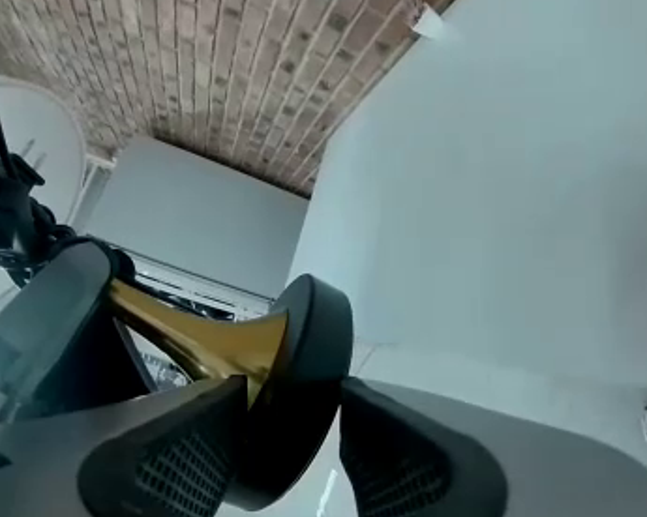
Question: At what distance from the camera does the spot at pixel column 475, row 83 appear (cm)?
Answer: 33.6

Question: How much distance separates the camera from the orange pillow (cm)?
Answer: not in the image

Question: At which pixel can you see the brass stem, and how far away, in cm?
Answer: column 180, row 326, 12.2 cm

